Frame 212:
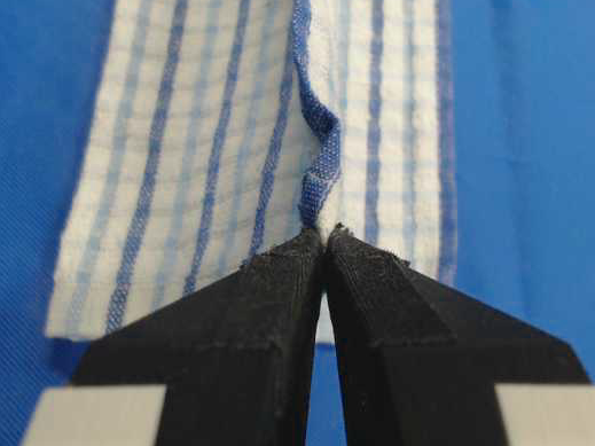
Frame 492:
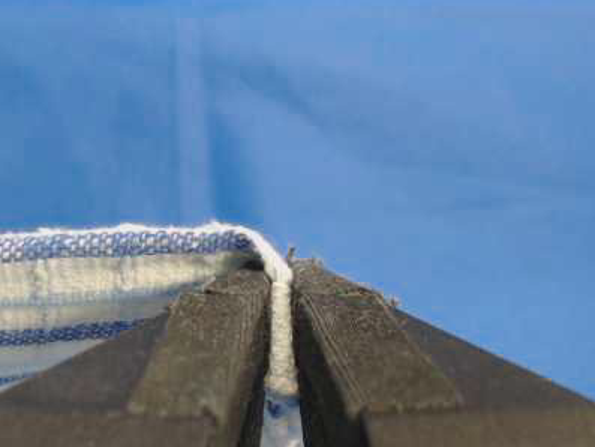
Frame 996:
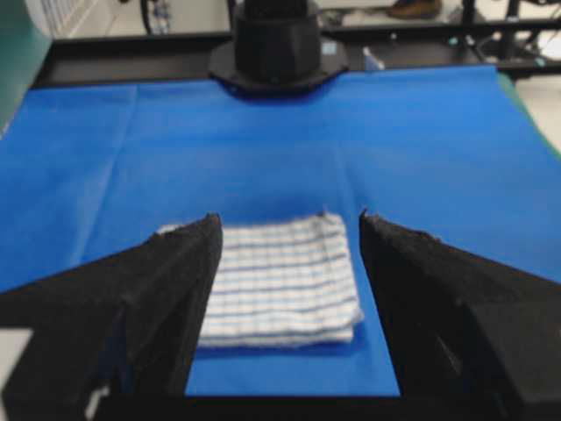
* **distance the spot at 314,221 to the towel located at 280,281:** 85 mm
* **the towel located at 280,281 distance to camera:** 504 mm
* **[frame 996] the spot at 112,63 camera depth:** 906 mm
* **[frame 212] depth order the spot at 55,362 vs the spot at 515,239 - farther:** the spot at 515,239
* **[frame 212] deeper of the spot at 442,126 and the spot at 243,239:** the spot at 442,126
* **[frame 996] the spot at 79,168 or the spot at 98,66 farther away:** the spot at 98,66
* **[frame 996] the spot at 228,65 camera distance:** 846 mm
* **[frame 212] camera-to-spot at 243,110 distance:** 276 mm
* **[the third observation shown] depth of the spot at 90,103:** 791 mm
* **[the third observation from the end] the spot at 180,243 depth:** 258 mm
